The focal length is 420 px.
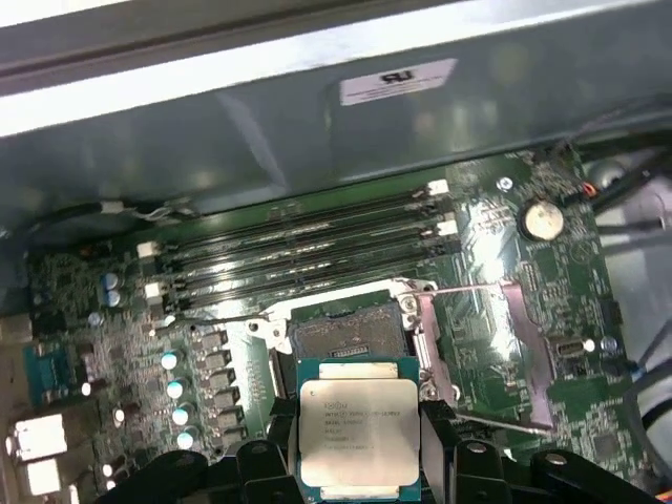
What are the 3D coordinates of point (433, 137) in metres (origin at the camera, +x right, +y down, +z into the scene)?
(0.041, -0.050, 0.173)

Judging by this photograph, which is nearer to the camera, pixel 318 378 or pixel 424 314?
pixel 318 378

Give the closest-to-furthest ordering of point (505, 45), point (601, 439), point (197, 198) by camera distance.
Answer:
point (505, 45)
point (197, 198)
point (601, 439)

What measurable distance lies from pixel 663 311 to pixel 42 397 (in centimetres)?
34.0

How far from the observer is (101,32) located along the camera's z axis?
0.07m

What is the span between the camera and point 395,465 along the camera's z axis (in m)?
0.14

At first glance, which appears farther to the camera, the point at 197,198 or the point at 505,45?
the point at 197,198

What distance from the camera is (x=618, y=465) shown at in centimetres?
21.7

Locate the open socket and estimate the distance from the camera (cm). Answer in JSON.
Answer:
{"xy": [341, 336], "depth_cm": 21.7}

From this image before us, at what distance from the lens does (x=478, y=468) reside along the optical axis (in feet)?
0.32

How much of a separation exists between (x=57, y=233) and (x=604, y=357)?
27.9 cm

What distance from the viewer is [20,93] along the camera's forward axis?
72 millimetres

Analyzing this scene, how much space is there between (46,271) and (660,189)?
0.35 m

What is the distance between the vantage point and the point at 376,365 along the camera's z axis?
0.15 metres

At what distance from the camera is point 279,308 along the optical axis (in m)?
0.22

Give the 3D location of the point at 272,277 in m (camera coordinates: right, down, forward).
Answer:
(-0.034, 0.011, 0.221)

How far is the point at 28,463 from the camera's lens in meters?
0.19

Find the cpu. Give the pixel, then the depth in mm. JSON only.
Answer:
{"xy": [359, 431], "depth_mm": 143}

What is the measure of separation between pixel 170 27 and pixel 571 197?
214 millimetres
